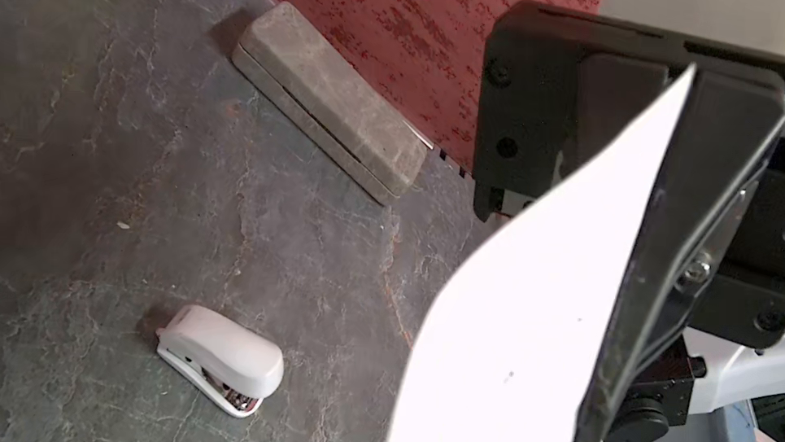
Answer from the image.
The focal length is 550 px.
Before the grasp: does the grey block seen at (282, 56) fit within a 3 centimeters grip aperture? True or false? False.
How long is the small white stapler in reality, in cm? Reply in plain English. 6.0 centimeters.
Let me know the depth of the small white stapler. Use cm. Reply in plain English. I'd estimate 27.4 centimeters.
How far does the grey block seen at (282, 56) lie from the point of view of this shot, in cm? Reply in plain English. That's 40.7 centimeters.
